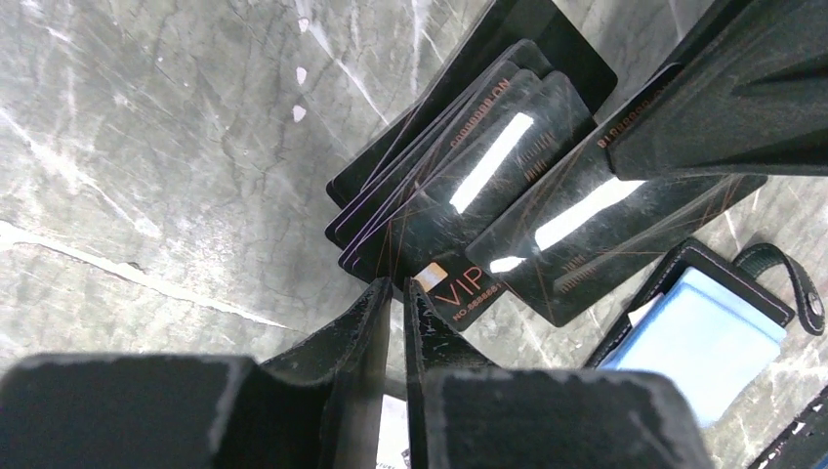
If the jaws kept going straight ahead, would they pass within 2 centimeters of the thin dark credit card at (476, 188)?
No
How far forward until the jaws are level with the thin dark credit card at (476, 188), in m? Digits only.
0.018
